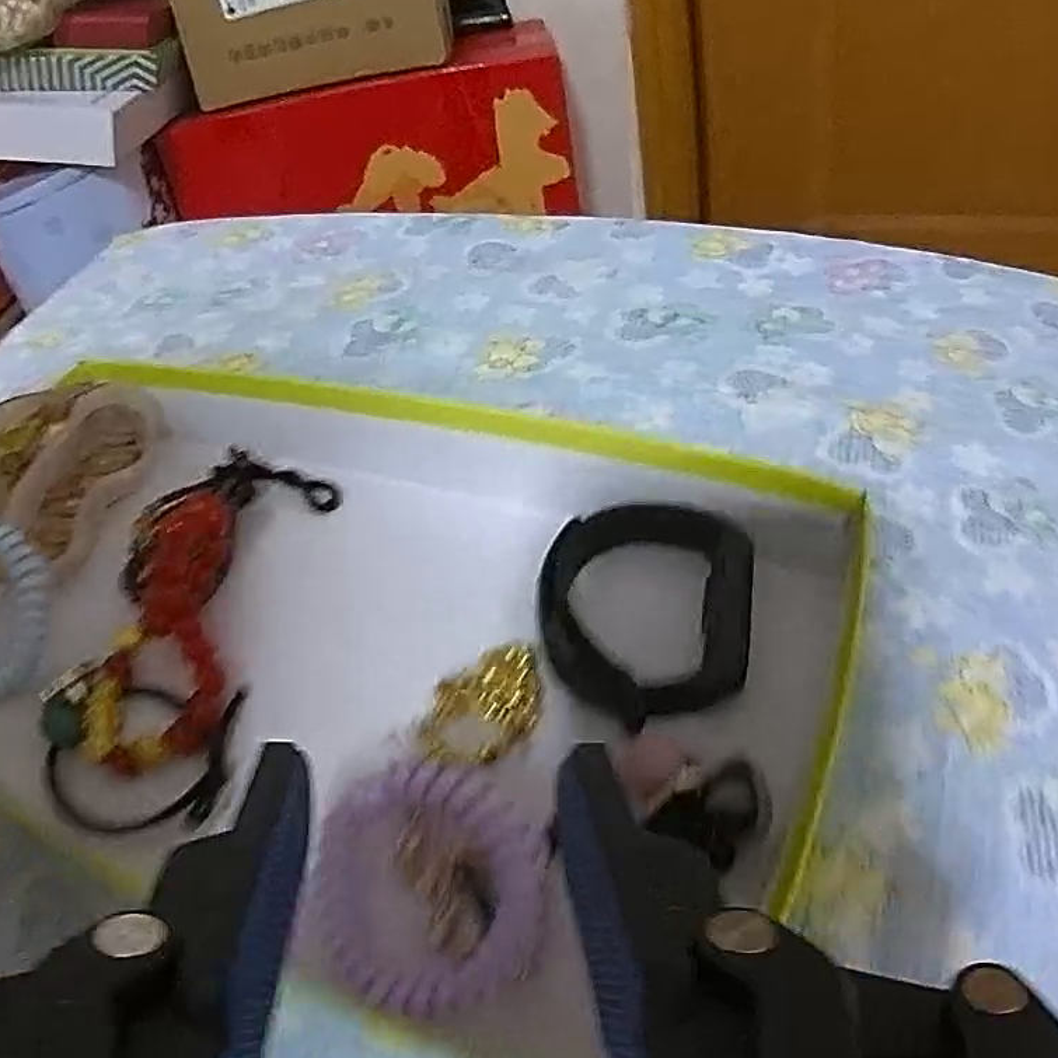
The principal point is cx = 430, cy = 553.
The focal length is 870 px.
Prompt: how far is the black wristband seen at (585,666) from the camera along each axis (x right, y down, z forward)? give three numbers in cm.
Response: (3.6, 2.6, 19.5)

